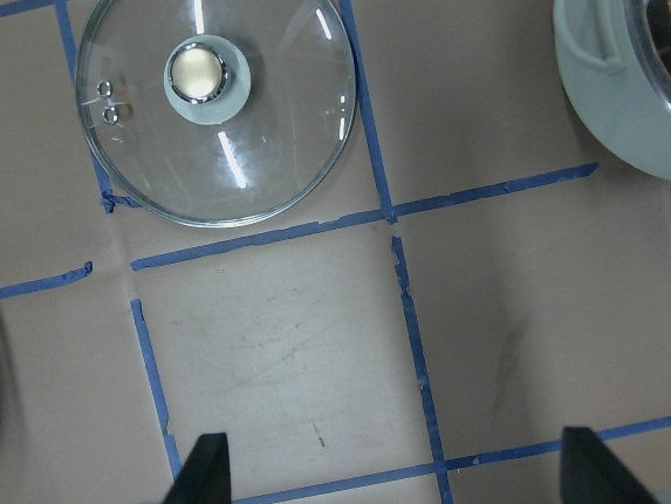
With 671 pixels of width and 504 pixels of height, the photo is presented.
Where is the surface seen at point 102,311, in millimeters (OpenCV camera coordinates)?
(-211, 53, 497)

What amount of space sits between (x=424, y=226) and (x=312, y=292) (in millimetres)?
115

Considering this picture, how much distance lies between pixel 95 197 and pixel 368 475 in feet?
1.152

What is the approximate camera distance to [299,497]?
0.506 m

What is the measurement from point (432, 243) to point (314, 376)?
0.161 m

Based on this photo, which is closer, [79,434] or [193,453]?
[193,453]

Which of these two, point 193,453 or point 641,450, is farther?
point 641,450

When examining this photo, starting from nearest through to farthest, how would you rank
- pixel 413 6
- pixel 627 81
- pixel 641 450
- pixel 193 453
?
1. pixel 193 453
2. pixel 627 81
3. pixel 413 6
4. pixel 641 450

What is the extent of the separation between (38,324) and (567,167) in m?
0.492

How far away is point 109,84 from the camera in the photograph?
0.467 m

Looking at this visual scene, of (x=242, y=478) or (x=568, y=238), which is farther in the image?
(x=242, y=478)

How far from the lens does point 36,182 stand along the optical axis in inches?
19.16

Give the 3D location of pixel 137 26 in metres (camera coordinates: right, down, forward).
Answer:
(-0.169, -0.193, 0.466)

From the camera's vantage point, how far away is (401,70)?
18.08 inches

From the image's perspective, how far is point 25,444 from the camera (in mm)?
515

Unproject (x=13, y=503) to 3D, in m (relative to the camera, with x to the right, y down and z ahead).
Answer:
(-0.305, 0.238, 0.522)

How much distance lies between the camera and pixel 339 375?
491 mm

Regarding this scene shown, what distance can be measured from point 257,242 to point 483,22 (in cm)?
26.9

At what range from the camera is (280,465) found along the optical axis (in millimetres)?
504

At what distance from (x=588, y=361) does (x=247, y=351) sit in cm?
30.5

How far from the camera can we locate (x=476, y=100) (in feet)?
1.503

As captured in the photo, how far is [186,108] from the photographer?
1.399 ft

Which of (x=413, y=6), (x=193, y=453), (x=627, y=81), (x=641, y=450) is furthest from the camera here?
(x=641, y=450)
